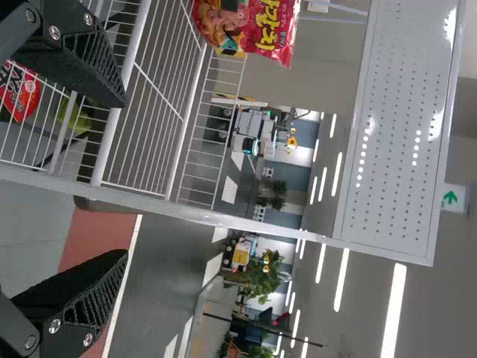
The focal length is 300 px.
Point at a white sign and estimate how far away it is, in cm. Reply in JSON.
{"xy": [456, 209], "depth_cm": 236.2}
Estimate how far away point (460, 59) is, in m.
1.595
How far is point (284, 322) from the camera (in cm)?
574.7
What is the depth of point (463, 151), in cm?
234.3
